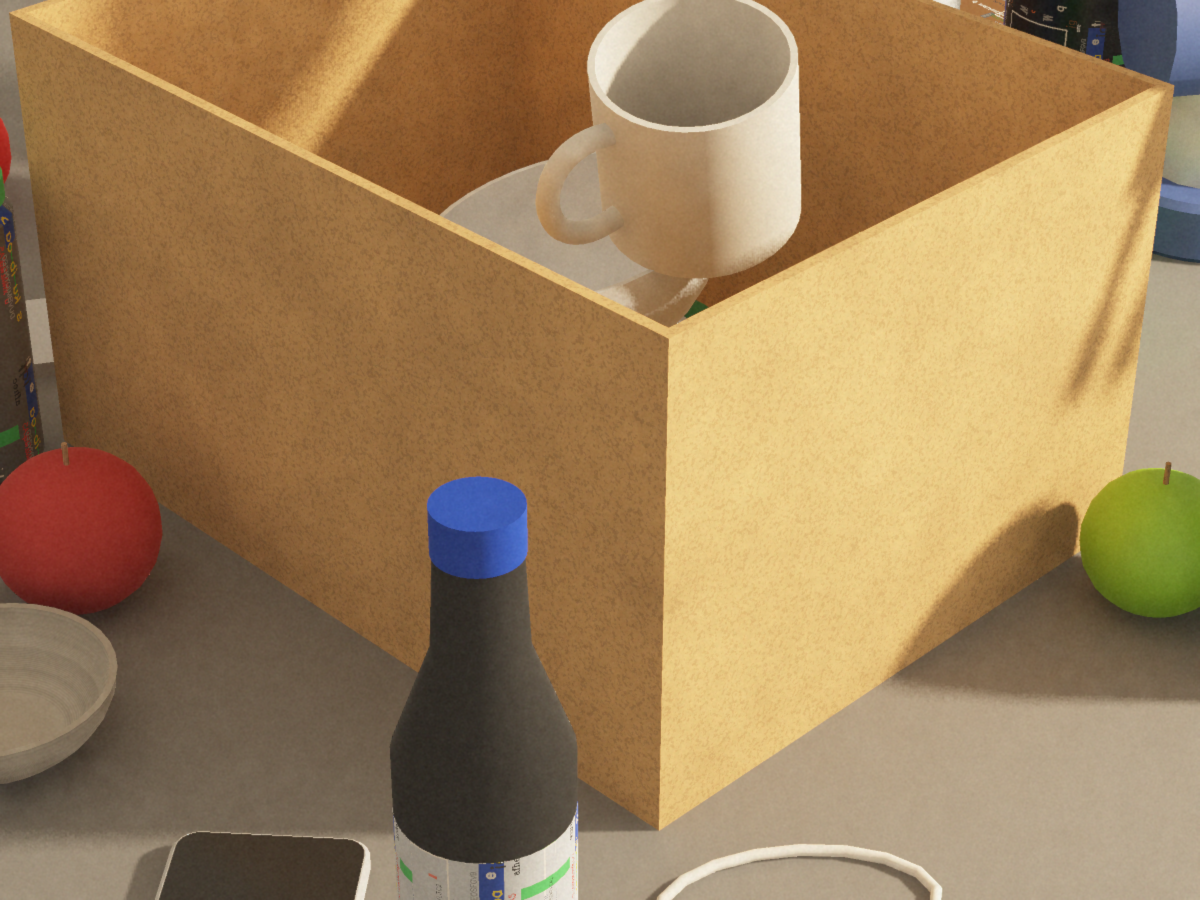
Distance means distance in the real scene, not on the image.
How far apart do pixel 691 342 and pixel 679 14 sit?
0.236 meters

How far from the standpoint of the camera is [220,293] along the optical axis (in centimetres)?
107.5

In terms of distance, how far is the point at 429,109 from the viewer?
1.314 m

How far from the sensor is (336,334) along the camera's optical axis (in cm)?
102.3

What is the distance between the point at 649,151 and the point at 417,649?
230 millimetres

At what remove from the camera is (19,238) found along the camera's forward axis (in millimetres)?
1408

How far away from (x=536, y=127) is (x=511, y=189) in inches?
6.78

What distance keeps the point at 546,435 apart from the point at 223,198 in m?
0.193

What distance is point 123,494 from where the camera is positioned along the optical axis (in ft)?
3.554

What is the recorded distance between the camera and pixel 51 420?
124.6cm

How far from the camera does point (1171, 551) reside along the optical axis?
42.26 inches

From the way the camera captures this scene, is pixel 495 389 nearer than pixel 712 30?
Yes

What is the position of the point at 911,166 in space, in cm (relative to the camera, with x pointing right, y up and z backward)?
(14.3, 13.0, -116.9)

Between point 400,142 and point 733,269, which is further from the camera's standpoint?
point 400,142

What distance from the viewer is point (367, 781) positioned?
101.6 centimetres

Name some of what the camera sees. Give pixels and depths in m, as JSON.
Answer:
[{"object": "mug", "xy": [688, 173], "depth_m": 1.027}]

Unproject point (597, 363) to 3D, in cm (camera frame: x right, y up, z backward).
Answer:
(-0.1, 3.1, -90.8)

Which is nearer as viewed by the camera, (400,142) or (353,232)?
(353,232)
